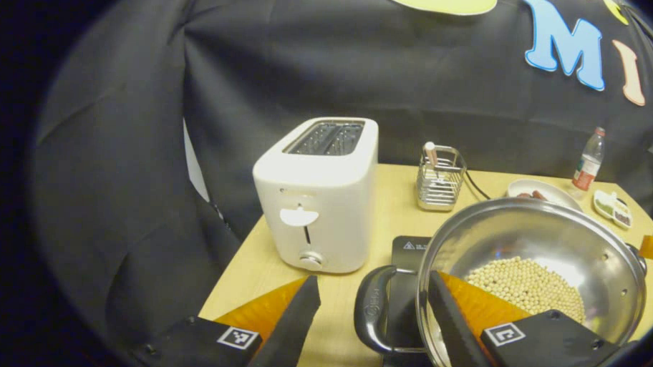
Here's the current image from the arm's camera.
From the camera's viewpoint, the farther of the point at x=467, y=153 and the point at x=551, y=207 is the point at x=467, y=153.
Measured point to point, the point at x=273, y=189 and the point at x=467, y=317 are 20.1 centimetres apart.
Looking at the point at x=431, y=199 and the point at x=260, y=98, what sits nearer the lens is the point at x=431, y=199.
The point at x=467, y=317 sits 7.4 centimetres from the camera.
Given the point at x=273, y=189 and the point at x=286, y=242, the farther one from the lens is the point at x=286, y=242.
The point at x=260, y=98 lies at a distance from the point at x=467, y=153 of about 57.5 centimetres.
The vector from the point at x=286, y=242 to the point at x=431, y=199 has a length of 29.3 centimetres.
